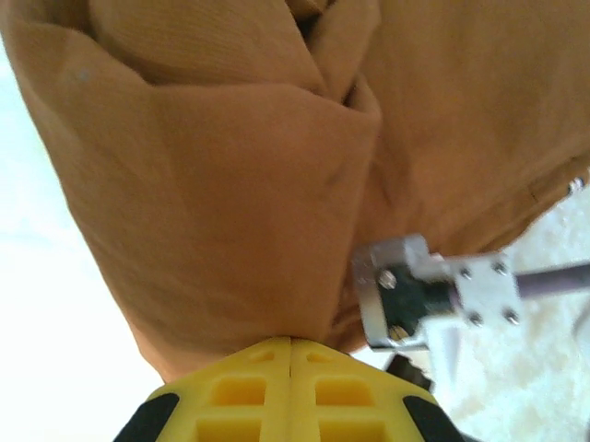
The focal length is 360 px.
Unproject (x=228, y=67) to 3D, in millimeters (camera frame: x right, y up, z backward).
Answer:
(-17, 43, -100)

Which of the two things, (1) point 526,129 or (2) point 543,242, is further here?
(2) point 543,242

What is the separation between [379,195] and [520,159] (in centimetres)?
10.6

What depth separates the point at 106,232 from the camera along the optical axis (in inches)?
3.95

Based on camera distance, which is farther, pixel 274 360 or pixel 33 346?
pixel 33 346

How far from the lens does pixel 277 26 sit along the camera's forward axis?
110 mm

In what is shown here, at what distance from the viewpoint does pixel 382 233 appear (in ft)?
0.67

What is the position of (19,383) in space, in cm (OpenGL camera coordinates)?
(-13.2, -7.8, -17.6)

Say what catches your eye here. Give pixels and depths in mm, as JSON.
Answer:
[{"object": "pants", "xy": [231, 184], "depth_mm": 94}]

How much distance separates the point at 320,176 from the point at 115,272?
6.5 cm

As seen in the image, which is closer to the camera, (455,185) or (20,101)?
(20,101)

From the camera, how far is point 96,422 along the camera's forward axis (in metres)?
0.20

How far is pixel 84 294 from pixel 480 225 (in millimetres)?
239

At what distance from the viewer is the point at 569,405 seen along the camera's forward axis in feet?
1.42

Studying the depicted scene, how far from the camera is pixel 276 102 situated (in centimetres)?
9.8

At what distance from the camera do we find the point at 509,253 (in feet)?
1.04

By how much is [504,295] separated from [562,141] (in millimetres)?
197

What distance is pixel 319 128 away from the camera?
4.13 inches
